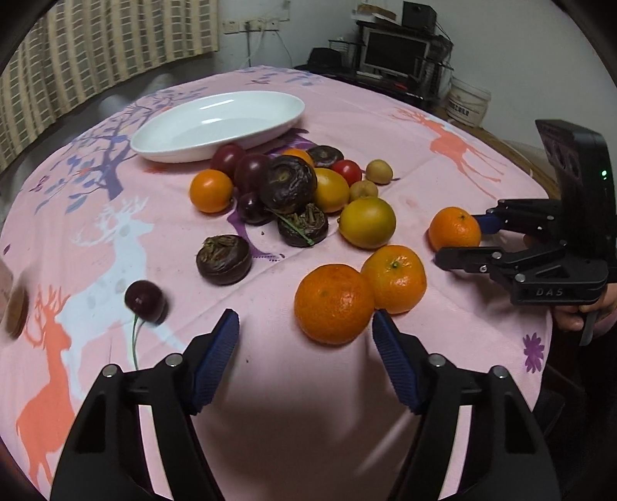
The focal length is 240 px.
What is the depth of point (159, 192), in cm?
20.7
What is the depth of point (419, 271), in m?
0.13
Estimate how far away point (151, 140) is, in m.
0.27
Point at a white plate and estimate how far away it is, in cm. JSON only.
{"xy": [249, 119], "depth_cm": 31.8}
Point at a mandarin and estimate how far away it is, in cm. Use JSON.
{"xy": [332, 301], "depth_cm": 11.3}
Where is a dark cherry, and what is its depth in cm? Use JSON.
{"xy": [144, 298], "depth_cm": 11.8}
